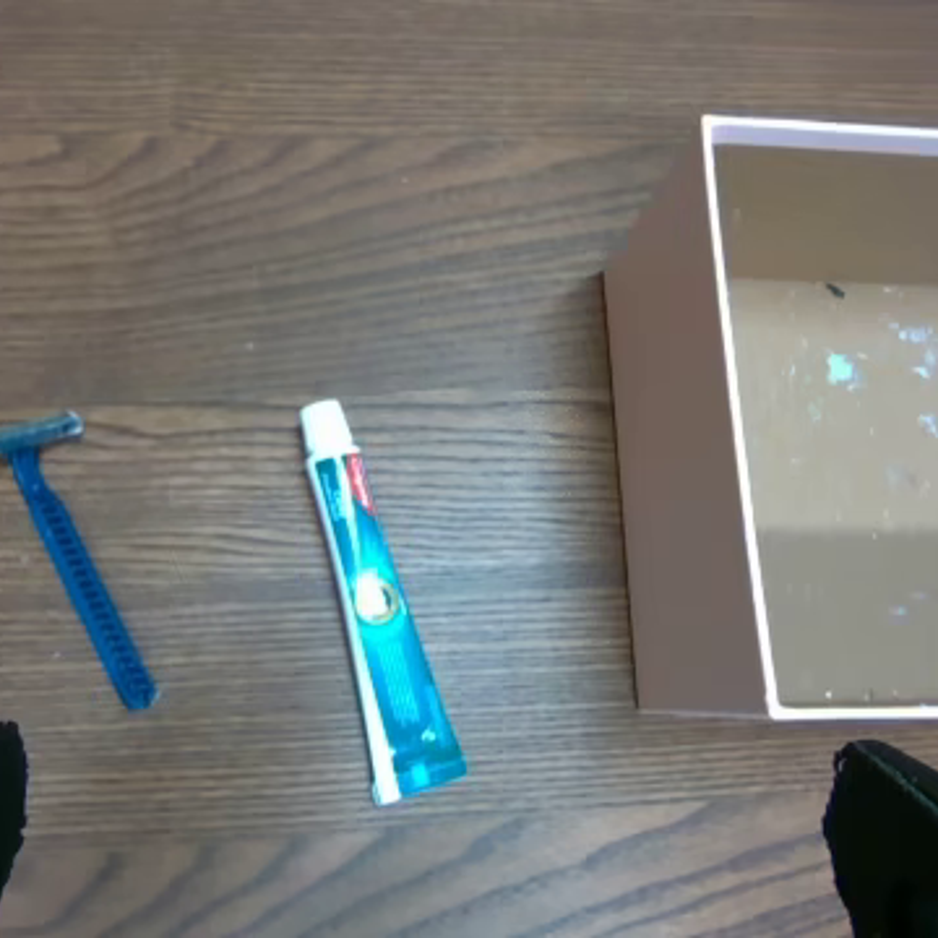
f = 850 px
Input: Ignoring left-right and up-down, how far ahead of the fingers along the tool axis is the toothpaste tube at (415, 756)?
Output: 15.1 cm
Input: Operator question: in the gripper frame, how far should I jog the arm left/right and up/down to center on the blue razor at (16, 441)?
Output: 14.5 cm to the left; 5.2 cm down
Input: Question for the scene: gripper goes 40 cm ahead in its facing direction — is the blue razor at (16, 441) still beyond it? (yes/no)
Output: no
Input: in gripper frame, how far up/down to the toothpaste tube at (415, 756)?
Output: 14.8 cm down
